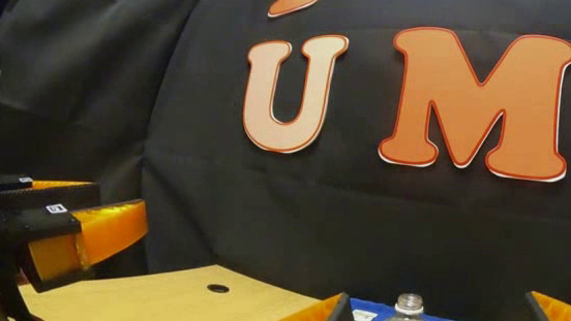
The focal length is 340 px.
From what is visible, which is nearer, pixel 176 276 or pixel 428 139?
pixel 428 139

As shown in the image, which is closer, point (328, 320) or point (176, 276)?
point (328, 320)

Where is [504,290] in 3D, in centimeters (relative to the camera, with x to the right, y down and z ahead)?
(34.4, 26.3, 43.5)

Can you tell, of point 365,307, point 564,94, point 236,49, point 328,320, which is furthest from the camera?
point 236,49

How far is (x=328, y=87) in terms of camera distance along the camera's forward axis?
2.191ft

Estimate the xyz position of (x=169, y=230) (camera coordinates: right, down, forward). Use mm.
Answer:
(-332, 201, 845)

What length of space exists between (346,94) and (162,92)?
0.663 m

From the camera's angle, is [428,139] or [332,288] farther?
[332,288]

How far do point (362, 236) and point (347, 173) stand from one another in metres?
0.137

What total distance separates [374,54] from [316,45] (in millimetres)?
155

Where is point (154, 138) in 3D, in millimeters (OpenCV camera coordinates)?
(-414, -68, 964)

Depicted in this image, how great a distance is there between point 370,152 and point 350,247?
210 mm

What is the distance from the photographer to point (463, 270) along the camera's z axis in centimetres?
47.9

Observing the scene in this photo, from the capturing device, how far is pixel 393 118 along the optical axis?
0.570 m

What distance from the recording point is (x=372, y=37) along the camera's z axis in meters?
0.622

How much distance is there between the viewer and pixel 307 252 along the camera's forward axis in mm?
676

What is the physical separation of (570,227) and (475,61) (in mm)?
365

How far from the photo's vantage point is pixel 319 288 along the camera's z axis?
0.658 meters

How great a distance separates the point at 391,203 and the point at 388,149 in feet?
0.365

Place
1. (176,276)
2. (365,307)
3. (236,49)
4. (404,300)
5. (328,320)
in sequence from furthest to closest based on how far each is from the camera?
(236,49) → (176,276) → (365,307) → (404,300) → (328,320)

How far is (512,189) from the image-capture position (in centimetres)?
42.9

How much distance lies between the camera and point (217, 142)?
0.846 meters

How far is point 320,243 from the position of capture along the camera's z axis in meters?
0.656
